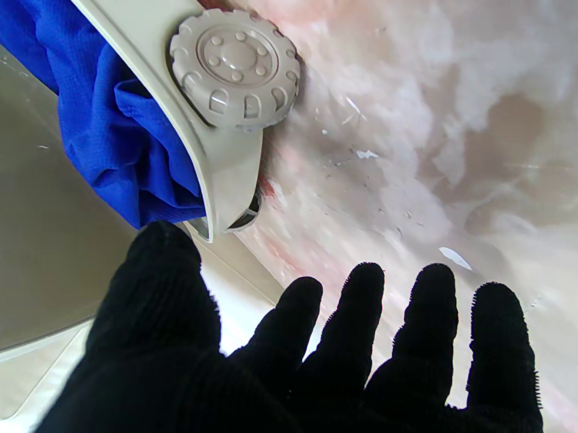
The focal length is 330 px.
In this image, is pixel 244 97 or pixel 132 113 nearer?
pixel 244 97

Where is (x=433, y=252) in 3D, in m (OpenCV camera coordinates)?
(0.080, 0.020, 0.181)

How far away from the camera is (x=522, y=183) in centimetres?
11.7

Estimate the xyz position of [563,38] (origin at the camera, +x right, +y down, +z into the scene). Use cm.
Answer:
(7.1, -4.7, 8.4)

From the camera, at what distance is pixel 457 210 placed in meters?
0.15

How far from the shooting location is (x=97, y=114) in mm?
172

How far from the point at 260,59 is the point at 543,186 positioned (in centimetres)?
12.5

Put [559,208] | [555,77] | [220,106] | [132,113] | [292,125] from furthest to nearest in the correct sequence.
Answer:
[292,125] > [132,113] > [220,106] > [559,208] > [555,77]

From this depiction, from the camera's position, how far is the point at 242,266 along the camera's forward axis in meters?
0.53

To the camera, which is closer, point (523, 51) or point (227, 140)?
point (523, 51)

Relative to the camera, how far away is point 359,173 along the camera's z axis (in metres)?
0.18

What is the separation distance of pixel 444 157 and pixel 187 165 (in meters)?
0.14

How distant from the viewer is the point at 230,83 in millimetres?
142

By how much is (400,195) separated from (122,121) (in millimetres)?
150

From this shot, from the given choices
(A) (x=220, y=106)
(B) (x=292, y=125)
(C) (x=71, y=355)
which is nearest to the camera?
(A) (x=220, y=106)

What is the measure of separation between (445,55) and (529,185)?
0.179ft

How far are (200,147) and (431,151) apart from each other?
10.0 centimetres

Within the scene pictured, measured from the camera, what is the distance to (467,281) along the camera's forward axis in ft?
0.57

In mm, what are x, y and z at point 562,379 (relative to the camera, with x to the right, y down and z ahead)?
(141, 84, 164)

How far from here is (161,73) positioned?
5.31 inches

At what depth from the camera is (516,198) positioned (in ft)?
0.40

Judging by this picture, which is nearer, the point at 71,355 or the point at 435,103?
the point at 435,103

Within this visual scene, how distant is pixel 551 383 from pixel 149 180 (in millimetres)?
260
